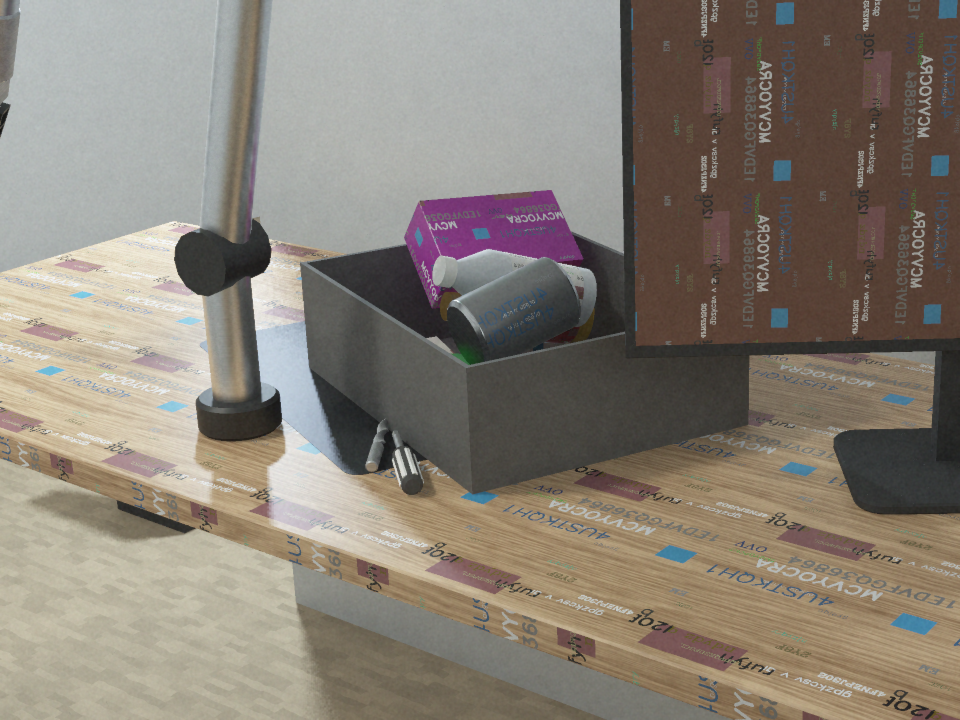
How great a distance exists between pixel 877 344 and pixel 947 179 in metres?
0.153

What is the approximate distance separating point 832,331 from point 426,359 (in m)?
0.363

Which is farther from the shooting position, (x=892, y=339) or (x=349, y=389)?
(x=349, y=389)

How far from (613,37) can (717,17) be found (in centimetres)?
75.5

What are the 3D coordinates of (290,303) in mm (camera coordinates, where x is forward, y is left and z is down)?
(2009, 235, -70)

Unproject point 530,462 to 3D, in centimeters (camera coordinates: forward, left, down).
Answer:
(146.3, -4.6, 9.3)

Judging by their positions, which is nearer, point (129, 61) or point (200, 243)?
point (200, 243)

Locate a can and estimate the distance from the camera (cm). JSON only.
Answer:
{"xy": [514, 312], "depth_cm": 150.6}

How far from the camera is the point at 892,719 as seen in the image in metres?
1.075

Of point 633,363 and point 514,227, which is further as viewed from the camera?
point 514,227

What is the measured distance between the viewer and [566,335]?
170.4cm

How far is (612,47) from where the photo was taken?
2.062 m

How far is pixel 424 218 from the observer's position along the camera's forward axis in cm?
170.0

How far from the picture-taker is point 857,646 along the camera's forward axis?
3.825 feet

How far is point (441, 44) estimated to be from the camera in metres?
2.239

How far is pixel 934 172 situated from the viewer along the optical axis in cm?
134.6

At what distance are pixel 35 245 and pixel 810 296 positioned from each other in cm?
390.7

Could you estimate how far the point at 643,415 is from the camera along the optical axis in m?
1.507
